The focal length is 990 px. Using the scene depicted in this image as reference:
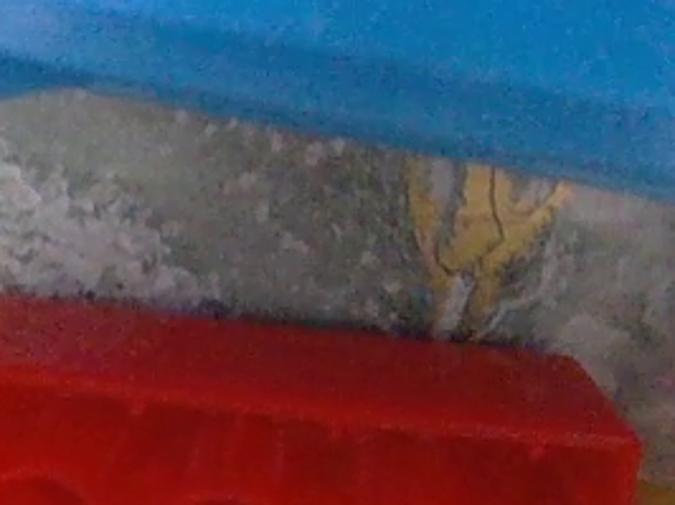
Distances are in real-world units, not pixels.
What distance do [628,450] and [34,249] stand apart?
0.060 metres

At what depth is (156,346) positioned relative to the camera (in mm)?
90

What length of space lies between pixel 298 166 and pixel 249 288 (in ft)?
0.045

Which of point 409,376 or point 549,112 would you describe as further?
point 409,376

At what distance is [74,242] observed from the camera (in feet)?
0.333

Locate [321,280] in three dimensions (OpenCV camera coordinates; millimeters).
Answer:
(-2, 3, 103)

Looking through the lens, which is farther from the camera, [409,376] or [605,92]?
[409,376]

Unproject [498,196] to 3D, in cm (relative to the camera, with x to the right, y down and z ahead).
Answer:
(1.6, -0.6, 10.1)

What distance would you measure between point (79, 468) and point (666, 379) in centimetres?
6.0

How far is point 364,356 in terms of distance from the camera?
0.095m

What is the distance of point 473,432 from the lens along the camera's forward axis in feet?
0.266

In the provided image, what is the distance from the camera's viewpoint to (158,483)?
8.1 cm

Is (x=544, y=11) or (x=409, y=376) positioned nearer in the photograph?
(x=544, y=11)

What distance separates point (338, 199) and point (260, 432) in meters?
0.029

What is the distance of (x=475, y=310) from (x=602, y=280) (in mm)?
13

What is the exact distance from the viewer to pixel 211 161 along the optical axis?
0.100m

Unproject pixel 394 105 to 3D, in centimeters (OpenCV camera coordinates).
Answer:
(0.3, -0.7, 4.9)

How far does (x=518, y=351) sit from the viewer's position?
0.340 ft

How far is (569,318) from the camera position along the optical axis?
10.4cm

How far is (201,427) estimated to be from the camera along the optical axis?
8.1 cm
